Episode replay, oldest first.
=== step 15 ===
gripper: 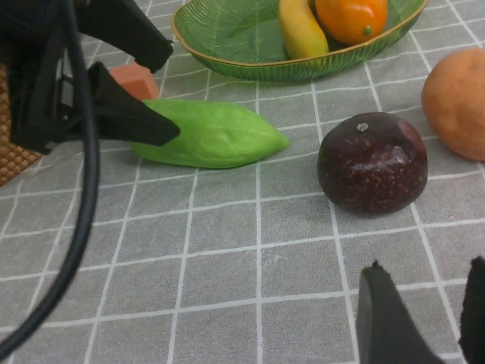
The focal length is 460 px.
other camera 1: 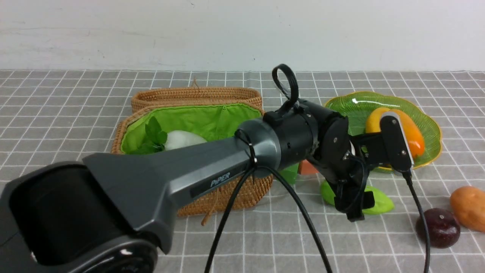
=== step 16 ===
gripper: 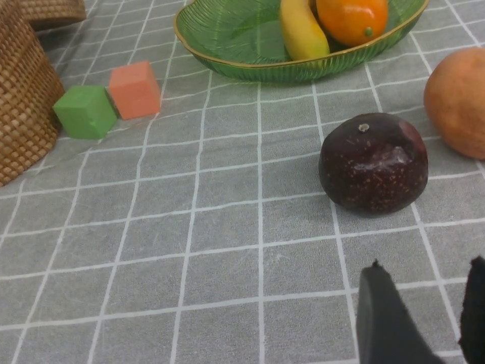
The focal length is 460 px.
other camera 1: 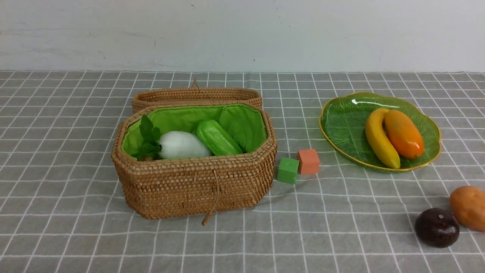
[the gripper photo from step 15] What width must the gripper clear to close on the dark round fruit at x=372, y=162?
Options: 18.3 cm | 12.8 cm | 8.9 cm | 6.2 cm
6.2 cm

